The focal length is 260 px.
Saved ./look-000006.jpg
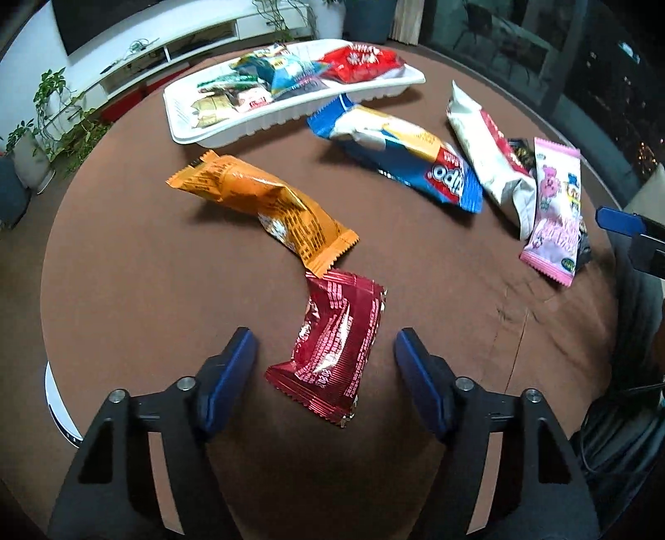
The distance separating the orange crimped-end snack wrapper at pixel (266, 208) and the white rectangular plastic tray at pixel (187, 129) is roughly 0.138 m.
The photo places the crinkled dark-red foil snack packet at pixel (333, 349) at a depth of 0.131 m.
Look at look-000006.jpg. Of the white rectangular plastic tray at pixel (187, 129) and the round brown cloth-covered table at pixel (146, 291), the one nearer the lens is the round brown cloth-covered table.
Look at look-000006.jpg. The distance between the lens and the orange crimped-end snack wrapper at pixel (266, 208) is 0.161 m.
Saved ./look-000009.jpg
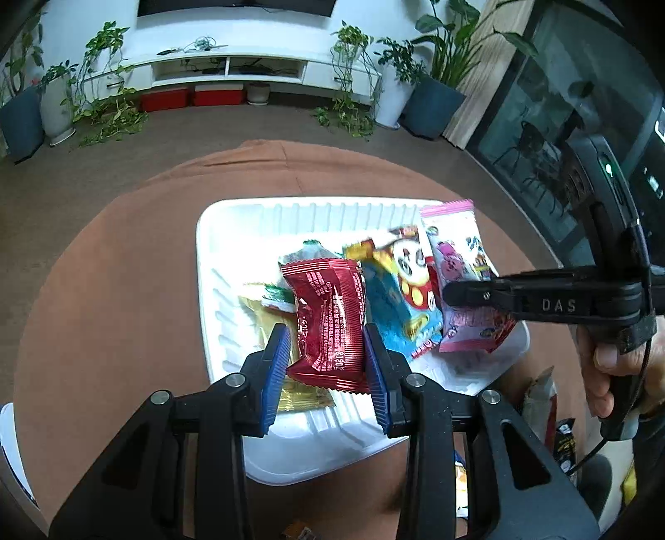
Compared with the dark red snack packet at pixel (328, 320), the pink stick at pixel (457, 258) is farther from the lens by 0.051 m.
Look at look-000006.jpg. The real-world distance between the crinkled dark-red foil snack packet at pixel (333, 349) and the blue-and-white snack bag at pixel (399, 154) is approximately 0.143 m.
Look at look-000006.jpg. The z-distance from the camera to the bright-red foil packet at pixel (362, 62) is 0.226 m.
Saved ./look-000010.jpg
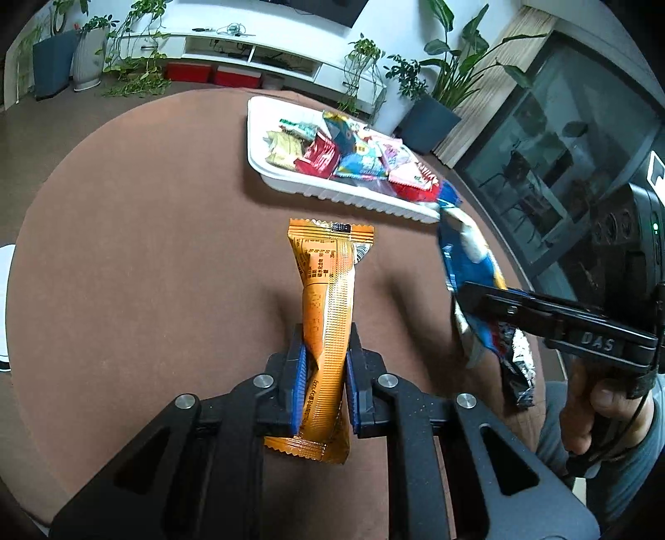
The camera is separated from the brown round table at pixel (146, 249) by 0.155 m.
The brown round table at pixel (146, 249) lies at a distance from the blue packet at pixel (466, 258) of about 0.225 m.
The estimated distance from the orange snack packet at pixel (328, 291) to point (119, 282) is 0.142 m.
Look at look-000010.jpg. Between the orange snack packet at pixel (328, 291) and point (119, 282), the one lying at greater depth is point (119, 282).
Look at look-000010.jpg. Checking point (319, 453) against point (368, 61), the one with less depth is point (319, 453).
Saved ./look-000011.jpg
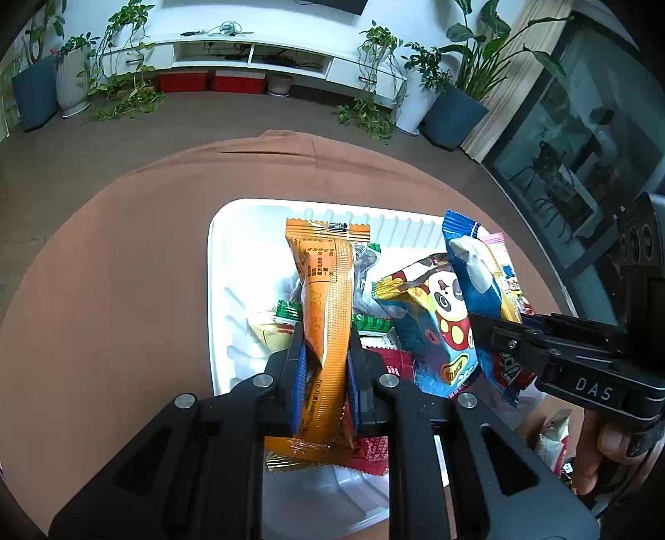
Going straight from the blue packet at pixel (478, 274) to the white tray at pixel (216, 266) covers 0.158 m.
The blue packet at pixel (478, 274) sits 0.139 m from the camera.
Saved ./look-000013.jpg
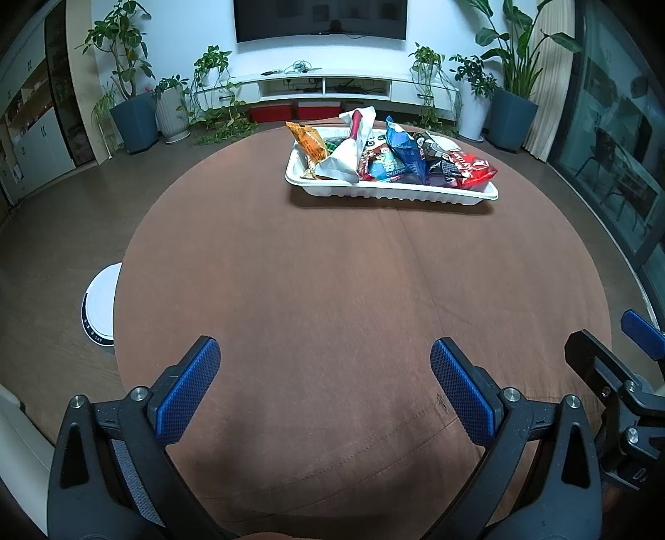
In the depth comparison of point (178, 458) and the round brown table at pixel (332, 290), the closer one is point (178, 458).
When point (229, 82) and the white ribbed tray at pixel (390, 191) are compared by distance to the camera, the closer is the white ribbed tray at pixel (390, 191).
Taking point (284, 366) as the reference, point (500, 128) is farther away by 1.305 m.
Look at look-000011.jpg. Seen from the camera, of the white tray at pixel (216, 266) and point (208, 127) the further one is point (208, 127).
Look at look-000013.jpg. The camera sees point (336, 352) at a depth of 0.195 m.
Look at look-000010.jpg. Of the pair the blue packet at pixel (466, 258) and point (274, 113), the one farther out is point (274, 113).
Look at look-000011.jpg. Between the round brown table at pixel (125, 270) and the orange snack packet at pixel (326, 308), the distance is 0.141 m.
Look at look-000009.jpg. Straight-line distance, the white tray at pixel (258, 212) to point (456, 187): 1.698 m.
